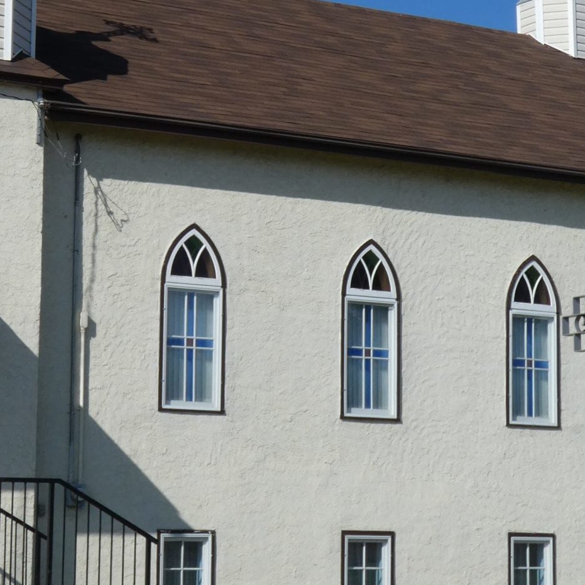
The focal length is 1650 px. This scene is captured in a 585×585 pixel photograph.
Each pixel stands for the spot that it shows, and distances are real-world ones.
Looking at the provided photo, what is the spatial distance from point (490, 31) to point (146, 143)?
842 centimetres

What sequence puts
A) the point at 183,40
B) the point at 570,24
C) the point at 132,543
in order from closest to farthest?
the point at 132,543 < the point at 183,40 < the point at 570,24

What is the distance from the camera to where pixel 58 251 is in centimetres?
1656

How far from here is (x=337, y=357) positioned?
1804 centimetres

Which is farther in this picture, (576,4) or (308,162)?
(576,4)

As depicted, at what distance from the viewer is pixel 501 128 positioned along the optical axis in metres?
20.0

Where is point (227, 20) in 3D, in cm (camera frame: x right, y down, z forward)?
(-81, -343, 2061)

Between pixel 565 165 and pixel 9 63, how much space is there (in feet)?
22.6

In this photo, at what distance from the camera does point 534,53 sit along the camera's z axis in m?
23.7

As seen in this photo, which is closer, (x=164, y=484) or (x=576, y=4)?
(x=164, y=484)

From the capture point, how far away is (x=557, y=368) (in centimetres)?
1969

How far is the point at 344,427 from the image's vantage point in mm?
18007

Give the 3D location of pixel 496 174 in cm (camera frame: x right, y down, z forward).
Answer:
(237, -138, 1928)

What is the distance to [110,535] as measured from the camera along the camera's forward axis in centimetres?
1631

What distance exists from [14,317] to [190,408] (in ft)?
7.44

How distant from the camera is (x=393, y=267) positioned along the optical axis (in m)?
18.5

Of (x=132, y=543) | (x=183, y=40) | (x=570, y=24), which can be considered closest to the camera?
(x=132, y=543)

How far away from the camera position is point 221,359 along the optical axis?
57.0ft

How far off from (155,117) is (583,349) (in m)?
5.16

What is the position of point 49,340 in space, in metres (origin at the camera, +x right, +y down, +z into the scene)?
(-2.42, 0.49, 16.38)

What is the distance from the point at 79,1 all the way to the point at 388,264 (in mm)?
4926

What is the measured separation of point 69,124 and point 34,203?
101 cm
